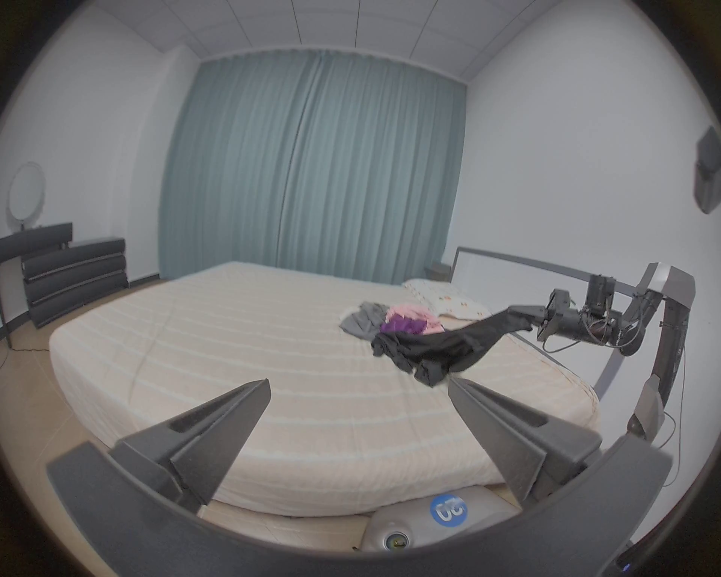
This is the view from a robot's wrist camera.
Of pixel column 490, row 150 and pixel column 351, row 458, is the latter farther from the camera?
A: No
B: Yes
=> A
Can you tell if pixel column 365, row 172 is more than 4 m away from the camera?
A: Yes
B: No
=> B
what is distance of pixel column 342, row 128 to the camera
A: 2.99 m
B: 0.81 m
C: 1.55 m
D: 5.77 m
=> C
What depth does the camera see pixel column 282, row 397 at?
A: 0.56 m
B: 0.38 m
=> B
